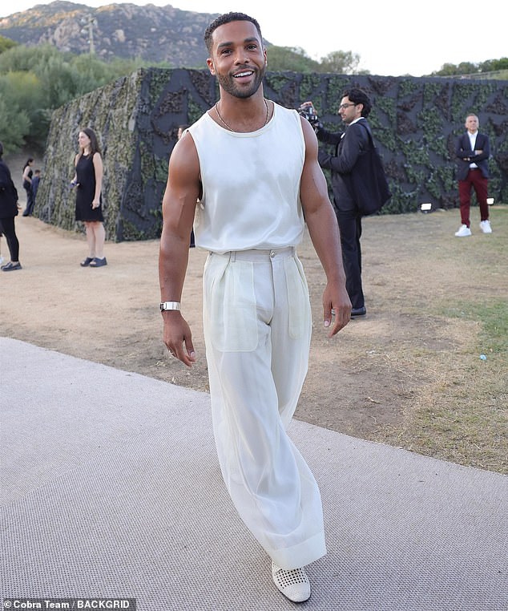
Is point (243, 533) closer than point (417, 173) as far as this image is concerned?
Yes

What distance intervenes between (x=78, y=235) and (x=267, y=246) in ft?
43.4

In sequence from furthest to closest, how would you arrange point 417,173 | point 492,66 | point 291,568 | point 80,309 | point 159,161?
point 492,66, point 417,173, point 159,161, point 80,309, point 291,568

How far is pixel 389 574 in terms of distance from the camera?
7.43 feet

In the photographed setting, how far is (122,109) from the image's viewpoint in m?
12.9

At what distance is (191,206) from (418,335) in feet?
11.4

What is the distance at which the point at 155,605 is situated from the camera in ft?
7.02

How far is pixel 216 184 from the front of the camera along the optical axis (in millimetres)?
2221

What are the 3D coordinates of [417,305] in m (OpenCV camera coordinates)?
(1.60, 0.00, 6.32)

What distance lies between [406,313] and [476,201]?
11.9 m

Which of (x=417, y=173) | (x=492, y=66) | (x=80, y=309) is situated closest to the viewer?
(x=80, y=309)

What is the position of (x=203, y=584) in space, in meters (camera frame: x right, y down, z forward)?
(-0.18, 0.97, 2.24)

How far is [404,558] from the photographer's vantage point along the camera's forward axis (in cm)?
235

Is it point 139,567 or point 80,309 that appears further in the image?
point 80,309

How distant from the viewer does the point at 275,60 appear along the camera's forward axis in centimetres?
4591

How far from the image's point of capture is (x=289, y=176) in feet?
7.52

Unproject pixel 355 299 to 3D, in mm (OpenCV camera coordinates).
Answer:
(920, -55, 5848)

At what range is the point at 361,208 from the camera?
557 cm

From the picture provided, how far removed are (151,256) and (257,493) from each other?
8530 mm

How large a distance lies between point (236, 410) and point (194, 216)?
700mm

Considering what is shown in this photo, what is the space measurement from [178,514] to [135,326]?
3.36 metres

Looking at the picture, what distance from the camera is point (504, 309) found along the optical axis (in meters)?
6.04

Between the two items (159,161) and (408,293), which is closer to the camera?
(408,293)
